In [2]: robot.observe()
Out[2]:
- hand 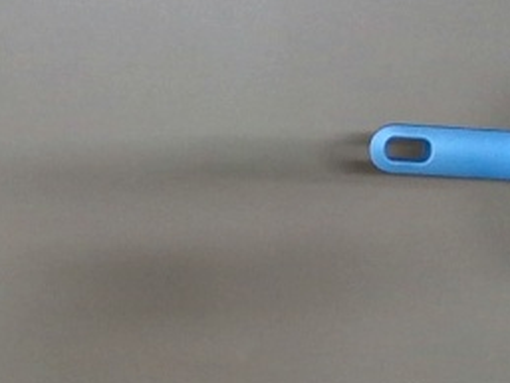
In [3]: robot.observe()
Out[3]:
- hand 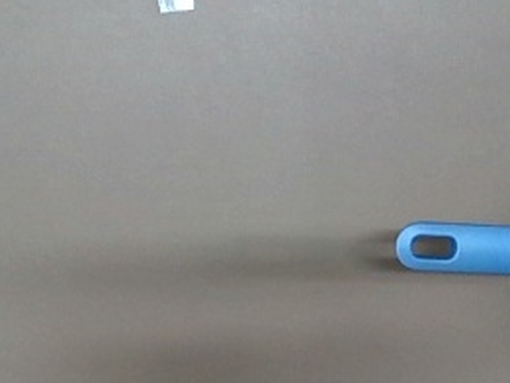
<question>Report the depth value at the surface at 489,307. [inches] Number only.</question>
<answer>22.0</answer>
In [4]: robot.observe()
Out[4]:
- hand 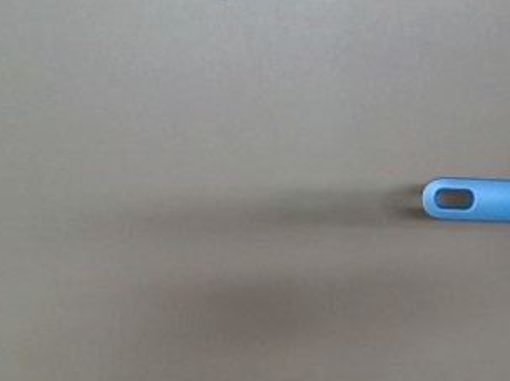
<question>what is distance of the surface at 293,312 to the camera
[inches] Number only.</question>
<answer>22.5</answer>
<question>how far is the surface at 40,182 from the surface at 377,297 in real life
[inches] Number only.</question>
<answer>12.0</answer>
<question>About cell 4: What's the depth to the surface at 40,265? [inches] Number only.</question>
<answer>22.8</answer>
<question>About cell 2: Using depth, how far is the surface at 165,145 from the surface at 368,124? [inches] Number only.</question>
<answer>5.8</answer>
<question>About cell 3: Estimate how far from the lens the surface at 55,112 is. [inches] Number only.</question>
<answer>21.4</answer>
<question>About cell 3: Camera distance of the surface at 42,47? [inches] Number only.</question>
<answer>21.2</answer>
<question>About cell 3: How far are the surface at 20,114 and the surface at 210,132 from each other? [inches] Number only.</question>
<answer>5.4</answer>
